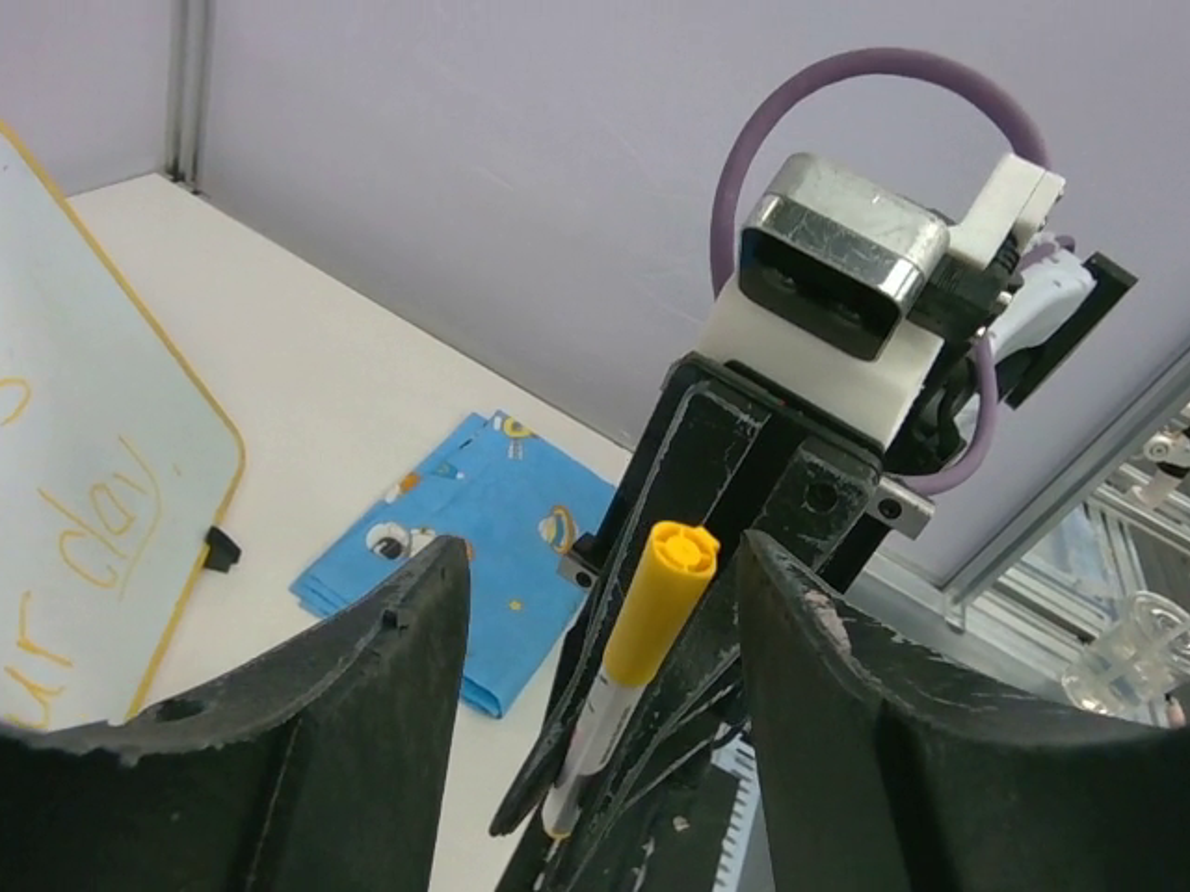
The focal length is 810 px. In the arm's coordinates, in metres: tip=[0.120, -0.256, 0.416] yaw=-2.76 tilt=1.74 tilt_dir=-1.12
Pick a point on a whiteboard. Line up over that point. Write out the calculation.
Whiteboard: pixel (26, 445)
Where the gripper would land: below the picture
Error right in the picture ≈ -0.232 m
Error up in the picture ≈ 0.228 m
Picture right, in the arm's axes = (cos(yaw), sin(yaw)) = (cos(-2.76), sin(-2.76)) = (-0.928, -0.372)
Picture up, in the arm's axes = (-sin(yaw), cos(yaw)) = (0.372, -0.928)
Move = error right × picture right + error up × picture up = -0.232 × (-0.928, -0.372) + 0.228 × (0.372, -0.928) = (0.300, -0.125) m
Target = tip + move = (0.120, -0.256) + (0.300, -0.125) = (0.420, -0.381) m
Distance to move = √(0.300² + (-0.125)²) = 0.325 m
Lined up already (within 0.02 m)? 0.325 ≥ 0.02, so no
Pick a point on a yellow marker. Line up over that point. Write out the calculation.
Yellow marker: pixel (677, 565)
Where the gripper would land: below the picture
Error right in the picture ≈ 0.008 m
Error up in the picture ≈ -0.016 m, after correcting for the viewing angle (in raw pixels, the point is above the landing spot)
Picture right, in the arm's axes = (cos(yaw), sin(yaw)) = (cos(-2.76), sin(-2.76)) = (-0.928, -0.372)
Picture up, in the arm's axes = (-sin(yaw), cos(yaw)) = (0.372, -0.928)
Move = error right × picture right + error up × picture up = 0.008 × (-0.928, -0.372) + (-0.016) × (0.372, -0.928) = (-0.013, 0.012) m
Target = tip + move = (0.120, -0.256) + (-0.013, 0.012) = (0.107, -0.244) m
Distance to move = √((-0.013)² + 0.012²) = 0.018 m
Lined up already (within 0.02 m)? 0.018 < 0.02, so yes
